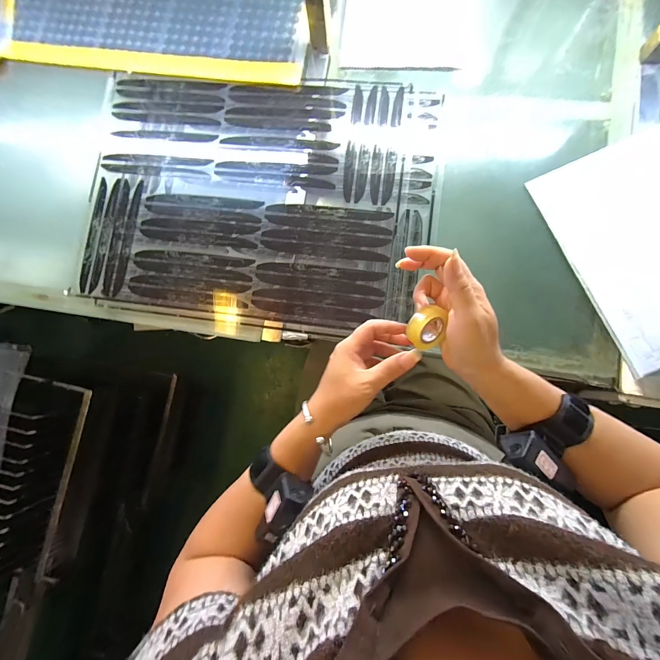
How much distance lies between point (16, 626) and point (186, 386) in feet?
2.064

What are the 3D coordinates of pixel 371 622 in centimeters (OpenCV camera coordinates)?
(2.4, 16.7, 16.9)

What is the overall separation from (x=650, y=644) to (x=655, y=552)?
0.538 feet

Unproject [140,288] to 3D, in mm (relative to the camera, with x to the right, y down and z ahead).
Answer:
(-304, -67, 474)

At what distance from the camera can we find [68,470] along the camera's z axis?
63.7cm

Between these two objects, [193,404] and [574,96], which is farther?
[193,404]

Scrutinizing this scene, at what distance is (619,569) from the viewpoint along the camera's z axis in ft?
0.533

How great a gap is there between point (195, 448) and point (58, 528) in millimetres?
462

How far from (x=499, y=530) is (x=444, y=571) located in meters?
0.045

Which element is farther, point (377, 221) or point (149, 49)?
point (149, 49)

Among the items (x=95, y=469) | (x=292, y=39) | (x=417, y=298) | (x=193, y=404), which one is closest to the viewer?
(x=417, y=298)

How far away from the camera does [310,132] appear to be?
475 mm

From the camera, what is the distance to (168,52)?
20.45 inches

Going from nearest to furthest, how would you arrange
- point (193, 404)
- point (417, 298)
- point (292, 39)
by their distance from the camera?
point (417, 298)
point (292, 39)
point (193, 404)

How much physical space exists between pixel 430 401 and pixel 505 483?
0.277 metres

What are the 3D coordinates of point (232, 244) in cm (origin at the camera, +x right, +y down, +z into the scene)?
(-15.4, -13.6, 46.8)

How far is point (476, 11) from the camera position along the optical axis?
1.650 ft

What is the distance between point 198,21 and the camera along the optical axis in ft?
1.699

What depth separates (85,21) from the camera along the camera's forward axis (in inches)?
21.12

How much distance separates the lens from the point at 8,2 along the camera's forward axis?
0.552 meters

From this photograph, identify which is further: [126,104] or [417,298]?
[126,104]

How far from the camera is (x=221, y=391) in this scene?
1147 millimetres

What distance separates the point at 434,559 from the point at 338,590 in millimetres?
66
